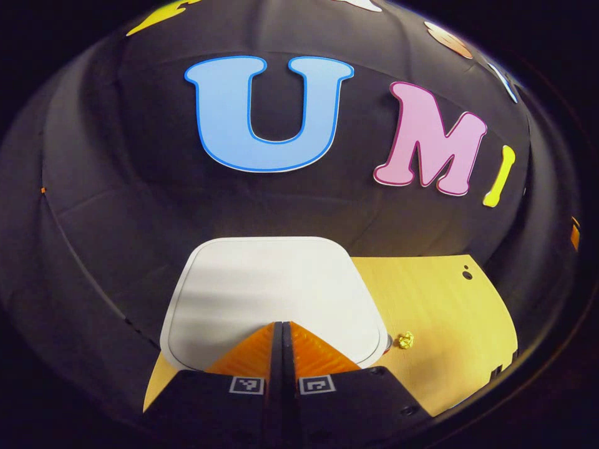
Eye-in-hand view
From where this photo was taken, how far away is the spot at pixel (x=137, y=312)? Reply in plain English.
54.6 cm.
Compute the depth of the spot at pixel (x=168, y=251) in camera coordinates. Reply in plain English.
Its depth is about 58.9 cm.
Camera-to-spot at pixel (x=153, y=259) range? Reply in plain English.
Its depth is about 56.8 cm.
Find the distance between the spot at pixel (x=369, y=122) and the camera. Reply in plain English.
That's 36.4 cm.
What's the 3D distance the spot at pixel (x=137, y=312) to the spot at pixel (x=168, y=251)? Reply in plain English.
About 37.4 cm, straight-line.
